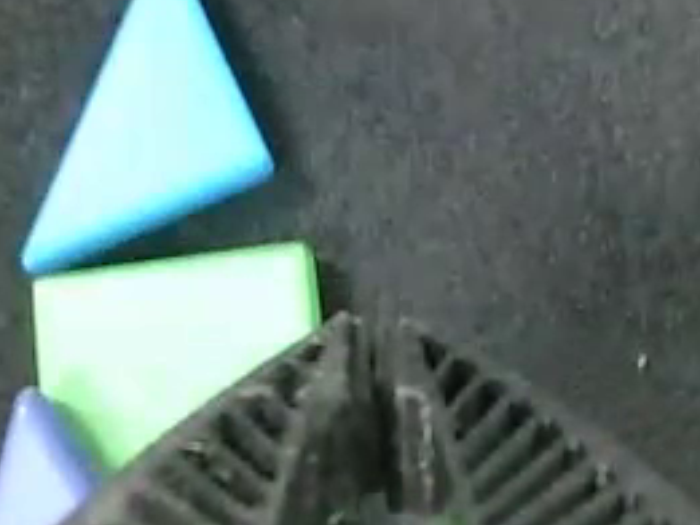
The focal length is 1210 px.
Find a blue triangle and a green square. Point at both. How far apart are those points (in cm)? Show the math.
Blue triangle: pixel (162, 145), depth ≈ 16.2 cm
Green square: pixel (140, 341), depth ≈ 15.8 cm
Offset across the image ≈ 2.6 cm
Depth offset = 16.2 - 15.8 = 0.4 cm
Straight-line distance = sqrt(offset across the image^2 + depth offset^2) = sqrt(2.6^2 + 0.4^2) = 2.6 cm
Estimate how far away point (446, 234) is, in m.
0.17
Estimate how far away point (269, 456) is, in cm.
10.8
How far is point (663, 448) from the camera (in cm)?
16.3
